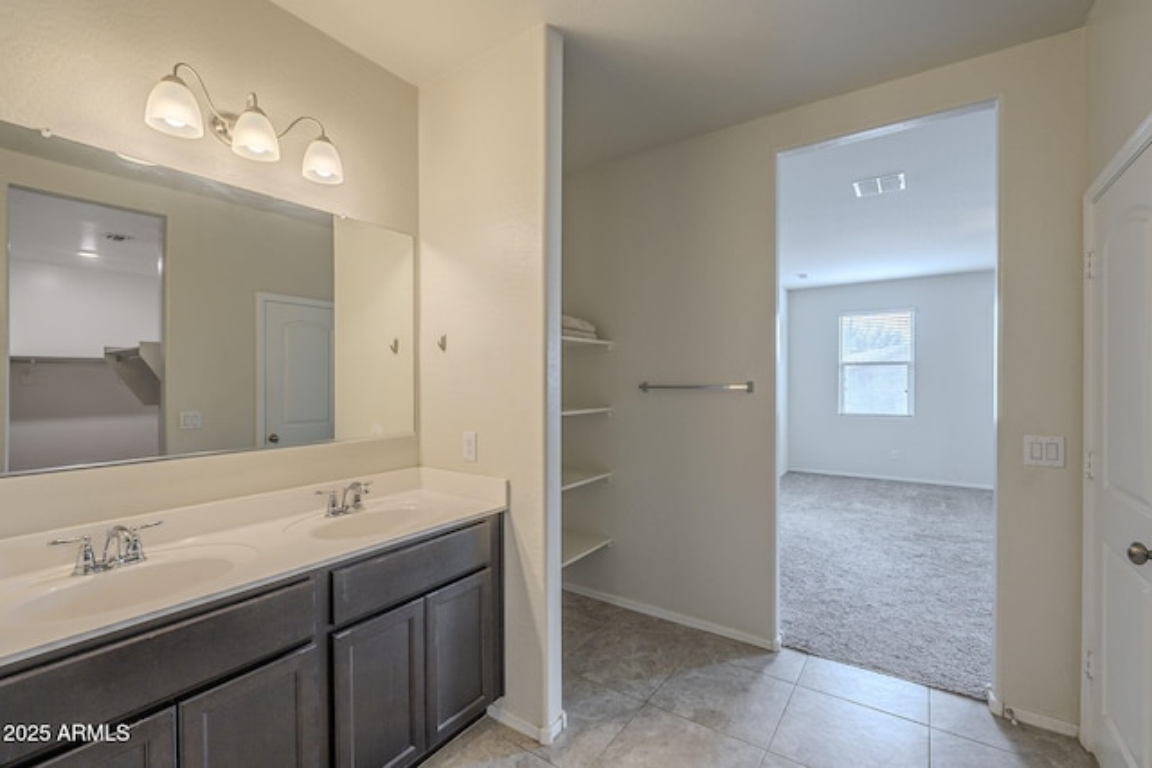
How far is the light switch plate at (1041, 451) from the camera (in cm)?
187.3
